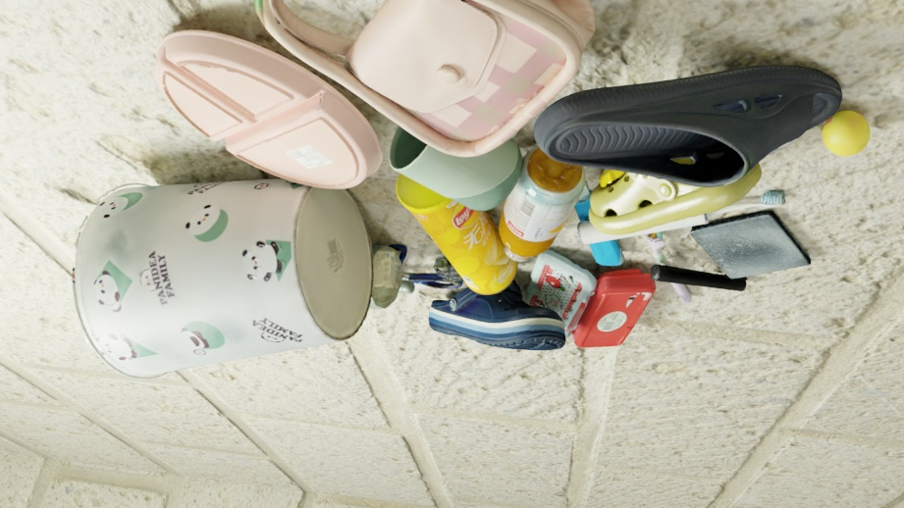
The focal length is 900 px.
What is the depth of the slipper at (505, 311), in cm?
118.9
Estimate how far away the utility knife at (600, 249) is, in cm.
100.7
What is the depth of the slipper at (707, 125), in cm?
74.6
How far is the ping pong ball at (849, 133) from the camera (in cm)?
79.0
